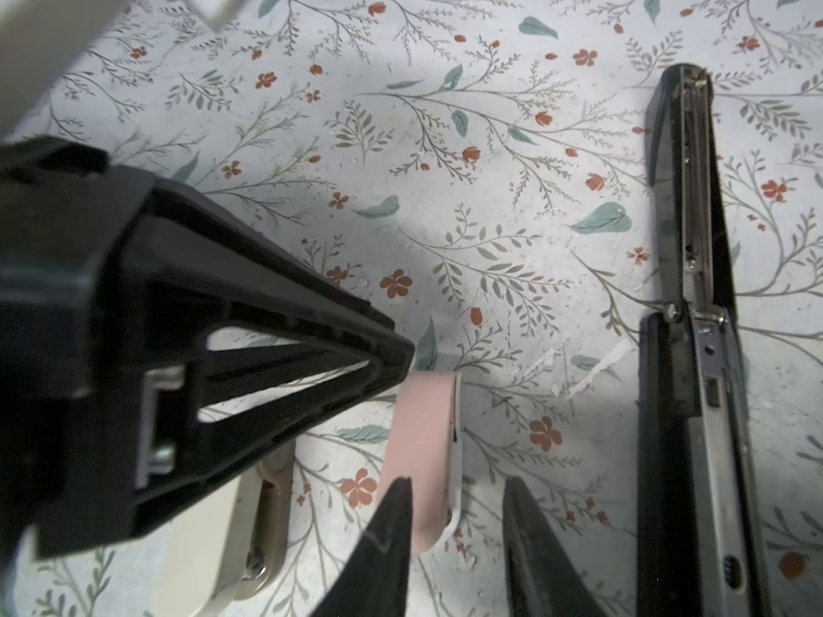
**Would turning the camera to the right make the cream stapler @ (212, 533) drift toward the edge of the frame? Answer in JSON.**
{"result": "yes"}

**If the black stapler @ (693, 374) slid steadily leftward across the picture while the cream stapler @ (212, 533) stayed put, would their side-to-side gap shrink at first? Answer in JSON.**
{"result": "yes"}

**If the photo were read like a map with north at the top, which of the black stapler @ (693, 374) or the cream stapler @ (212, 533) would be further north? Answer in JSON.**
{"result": "the black stapler"}

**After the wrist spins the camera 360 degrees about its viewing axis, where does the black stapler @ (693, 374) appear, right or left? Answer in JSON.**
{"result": "right"}

